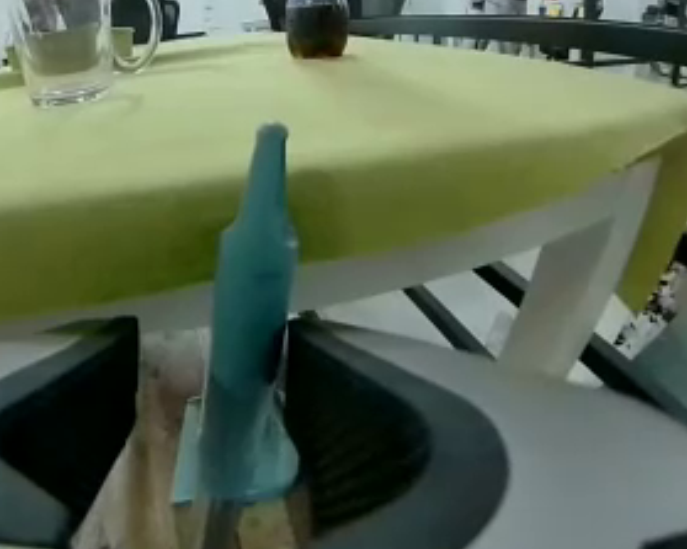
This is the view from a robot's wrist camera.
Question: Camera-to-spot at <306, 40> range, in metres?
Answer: 0.312

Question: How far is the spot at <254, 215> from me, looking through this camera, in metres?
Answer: 0.093

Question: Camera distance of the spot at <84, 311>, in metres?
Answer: 0.097

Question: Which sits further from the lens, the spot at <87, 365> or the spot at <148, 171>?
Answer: spot at <148, 171>

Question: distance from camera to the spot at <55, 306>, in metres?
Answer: 0.092

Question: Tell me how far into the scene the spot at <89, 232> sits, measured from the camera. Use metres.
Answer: 0.087

